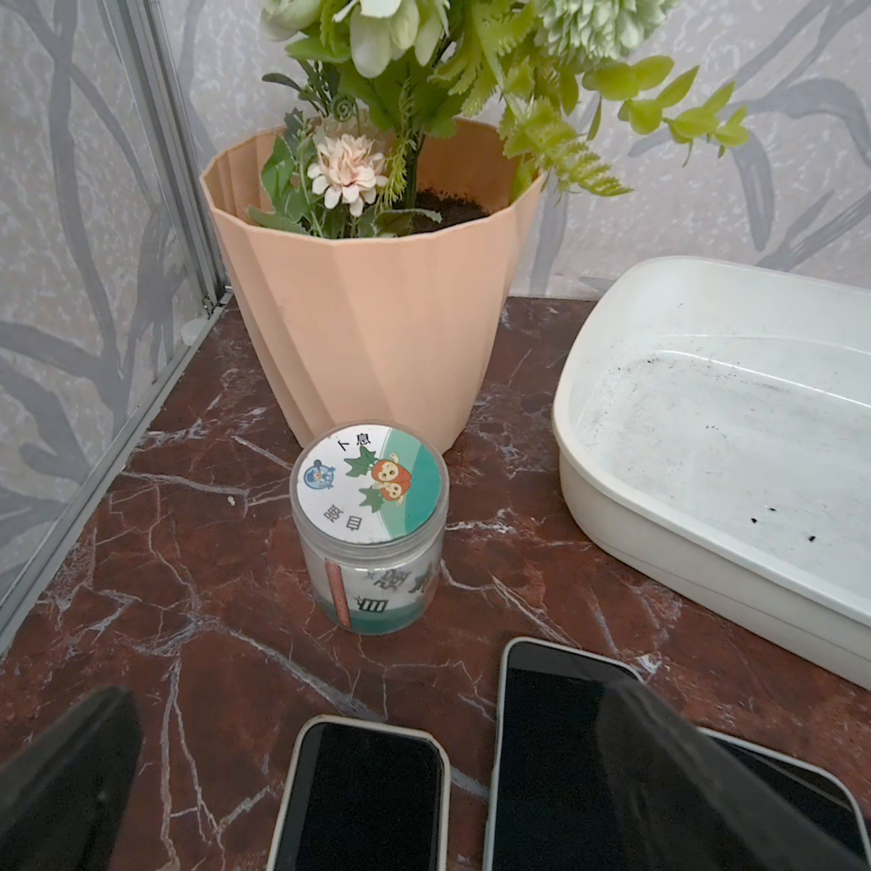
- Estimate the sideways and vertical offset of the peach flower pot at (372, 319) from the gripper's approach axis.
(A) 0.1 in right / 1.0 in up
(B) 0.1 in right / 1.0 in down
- A
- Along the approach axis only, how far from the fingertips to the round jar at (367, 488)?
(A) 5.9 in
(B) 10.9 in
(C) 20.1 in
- A
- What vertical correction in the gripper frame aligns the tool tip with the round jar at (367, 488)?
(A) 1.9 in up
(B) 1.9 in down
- B
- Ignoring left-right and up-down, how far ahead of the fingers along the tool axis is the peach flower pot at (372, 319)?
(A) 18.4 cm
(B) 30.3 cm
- A
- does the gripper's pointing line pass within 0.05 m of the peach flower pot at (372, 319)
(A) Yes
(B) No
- A
